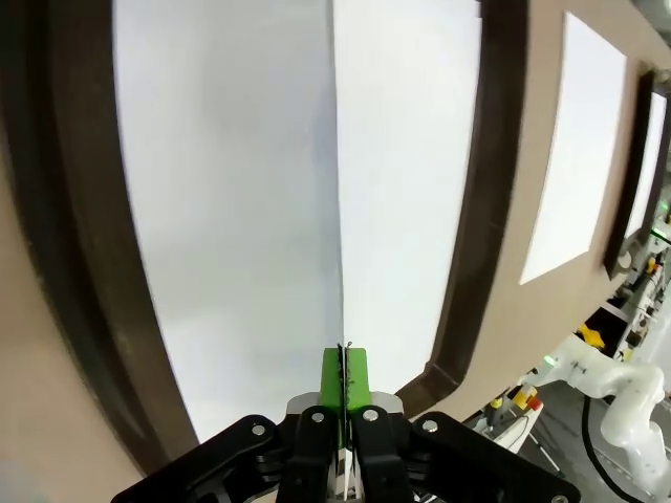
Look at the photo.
> depth from camera for the sheet at <232, 210>
(A) 36.0cm
(B) 17.7cm
(B)
> depth check: point <569, 101> beyond point <240, 230>?
(A) Yes
(B) No
(A)
> What's the range from the camera to point <175, 199>?
(A) 8.5cm
(B) 16.0cm
(C) 57.1cm
(D) 30.2cm
(B)
> Calculate the distance from point <175, 199> to the sheet at <232, 210>.
(A) 1.5cm
(B) 0.7cm
(C) 0.4cm
(D) 2.9cm
(D)
> Need the camera-distance difference: point <552, 121> minus point <64, 135>.
(A) 17.8cm
(B) 28.5cm
(A)
